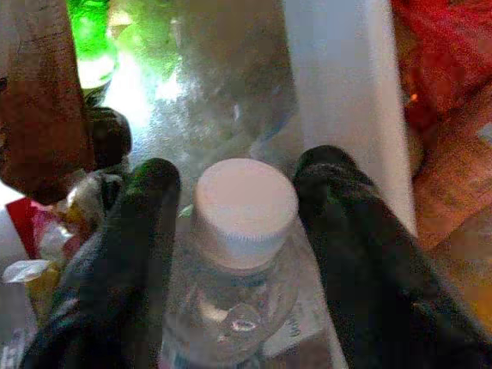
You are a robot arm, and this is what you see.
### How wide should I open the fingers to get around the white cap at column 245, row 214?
2.5 centimetres or so.

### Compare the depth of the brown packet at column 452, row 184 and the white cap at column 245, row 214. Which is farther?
Looks like the brown packet.

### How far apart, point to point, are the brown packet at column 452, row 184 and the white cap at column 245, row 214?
Roughly 20.1 centimetres.

